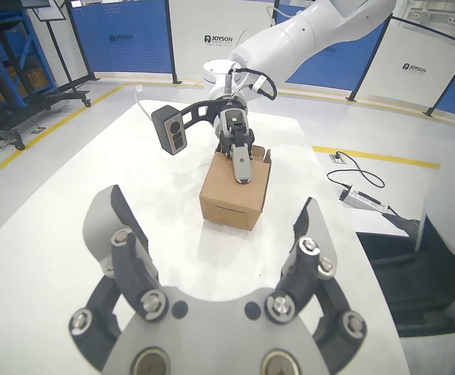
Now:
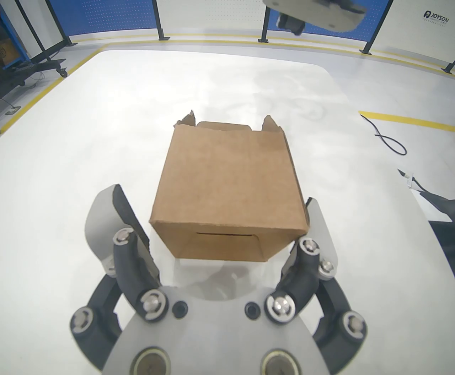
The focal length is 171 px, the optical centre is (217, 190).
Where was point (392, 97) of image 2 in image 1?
[373, 138]
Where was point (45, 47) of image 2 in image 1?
[72, 79]
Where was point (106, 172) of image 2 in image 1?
[155, 178]
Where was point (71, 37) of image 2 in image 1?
[95, 72]
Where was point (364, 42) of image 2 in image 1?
[350, 91]
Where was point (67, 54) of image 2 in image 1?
[91, 87]
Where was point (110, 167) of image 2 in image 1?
[157, 175]
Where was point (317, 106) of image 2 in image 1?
[286, 146]
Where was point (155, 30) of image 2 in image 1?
[170, 74]
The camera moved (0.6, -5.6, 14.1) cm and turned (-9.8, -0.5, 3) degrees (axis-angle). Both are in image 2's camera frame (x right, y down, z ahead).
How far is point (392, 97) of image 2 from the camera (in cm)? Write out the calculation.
Same point in image 1: (373, 138)
Lens distortion: too large to triangulate
Depth: about 150.3 cm
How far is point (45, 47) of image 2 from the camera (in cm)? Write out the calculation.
Same point in image 1: (72, 79)
Lens distortion: too large to triangulate
Depth: about 205.3 cm
